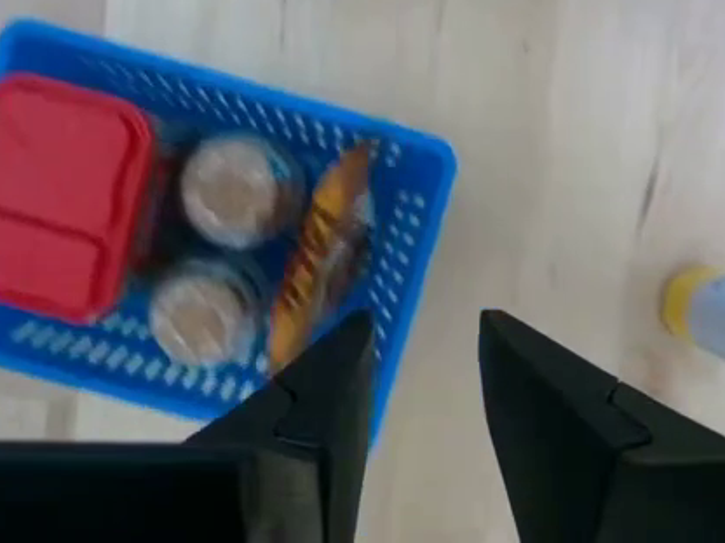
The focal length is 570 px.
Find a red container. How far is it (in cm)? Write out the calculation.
Position in the image: (46, 194)
Endpoints: (32, 312), (84, 90)
Span in pixels = sqrt((84 - 32)^2 + (312 - 90)^2) = 228 px
Real span: about 6.5 cm
Depth = focal length * real span / span in pixels = 570 * 6.5 / 228 = 16.2 cm
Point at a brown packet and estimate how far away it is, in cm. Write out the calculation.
Position in the image: (316, 248)
Endpoints: (298, 247), (357, 268)
Span in pixels = sqrt((357 - 298)^2 + (268 - 247)^2) = 63 px
Real span: about 2.2 cm
Depth = focal length * real span / span in pixels = 570 * 2.2 / 63 = 19.9 cm
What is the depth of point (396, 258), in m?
0.192
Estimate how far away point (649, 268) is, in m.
0.244
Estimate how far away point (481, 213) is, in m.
0.242
